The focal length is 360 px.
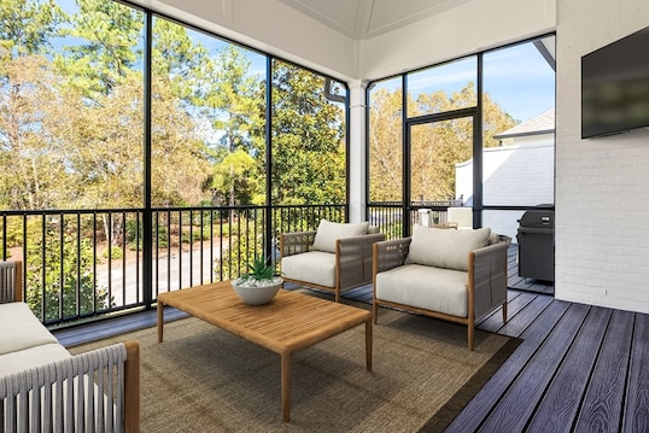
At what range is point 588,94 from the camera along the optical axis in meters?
3.66

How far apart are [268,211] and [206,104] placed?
2.41m

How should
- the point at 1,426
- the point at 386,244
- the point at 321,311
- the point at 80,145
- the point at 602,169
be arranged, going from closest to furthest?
the point at 1,426 → the point at 321,311 → the point at 386,244 → the point at 602,169 → the point at 80,145

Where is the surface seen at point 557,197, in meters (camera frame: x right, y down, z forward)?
(2.44, -0.21, 3.98)

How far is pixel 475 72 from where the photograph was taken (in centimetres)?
461

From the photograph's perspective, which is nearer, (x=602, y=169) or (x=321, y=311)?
(x=321, y=311)

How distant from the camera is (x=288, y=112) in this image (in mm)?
6162

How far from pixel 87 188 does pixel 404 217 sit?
14.4 ft

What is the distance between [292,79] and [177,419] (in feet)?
18.2

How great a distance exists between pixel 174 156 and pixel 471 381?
4.86 metres

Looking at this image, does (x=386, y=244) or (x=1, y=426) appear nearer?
(x=1, y=426)

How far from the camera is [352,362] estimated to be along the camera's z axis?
2373 mm

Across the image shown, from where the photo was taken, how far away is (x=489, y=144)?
456 cm

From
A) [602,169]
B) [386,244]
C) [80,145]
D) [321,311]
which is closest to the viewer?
[321,311]

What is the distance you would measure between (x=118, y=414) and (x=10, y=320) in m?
1.26

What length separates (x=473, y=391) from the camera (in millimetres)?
2062

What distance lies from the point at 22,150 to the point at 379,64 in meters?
4.78

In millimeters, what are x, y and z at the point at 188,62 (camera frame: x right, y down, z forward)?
(-2155, -2443, 5550)

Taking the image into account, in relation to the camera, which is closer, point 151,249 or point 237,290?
point 237,290

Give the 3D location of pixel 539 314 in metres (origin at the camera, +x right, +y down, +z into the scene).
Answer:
(1.94, 0.88, 3.46)

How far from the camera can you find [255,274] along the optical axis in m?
2.38

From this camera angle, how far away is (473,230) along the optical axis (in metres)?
3.06

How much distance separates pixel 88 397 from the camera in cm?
97
